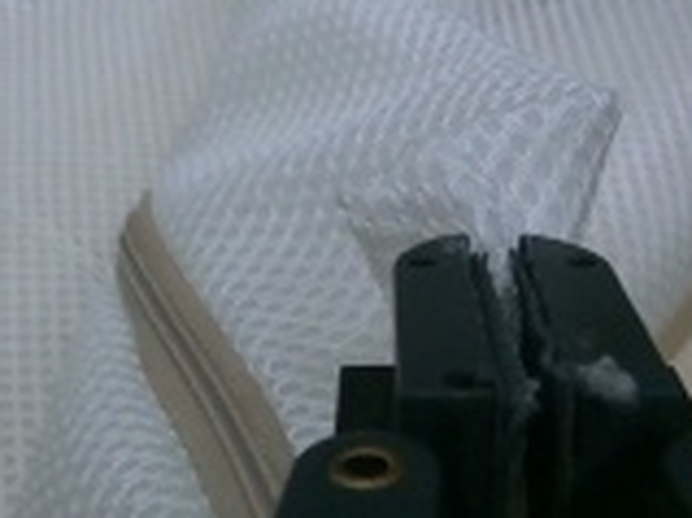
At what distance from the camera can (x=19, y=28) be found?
0.879 feet

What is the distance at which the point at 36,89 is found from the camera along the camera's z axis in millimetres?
252

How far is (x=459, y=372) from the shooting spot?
8.2 cm

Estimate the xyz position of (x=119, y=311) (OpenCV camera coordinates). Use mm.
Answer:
(-45, 11, 196)

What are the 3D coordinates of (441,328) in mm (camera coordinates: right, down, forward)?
(9, 7, 89)

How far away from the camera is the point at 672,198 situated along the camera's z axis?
201 mm

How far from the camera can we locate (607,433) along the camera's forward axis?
0.252ft

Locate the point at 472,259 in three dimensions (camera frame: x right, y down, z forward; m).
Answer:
(0.015, 0.000, 0.113)

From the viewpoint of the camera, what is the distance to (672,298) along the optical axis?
0.646 feet

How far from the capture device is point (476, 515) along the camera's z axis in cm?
8.0

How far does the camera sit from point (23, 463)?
18.4cm

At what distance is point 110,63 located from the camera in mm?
260
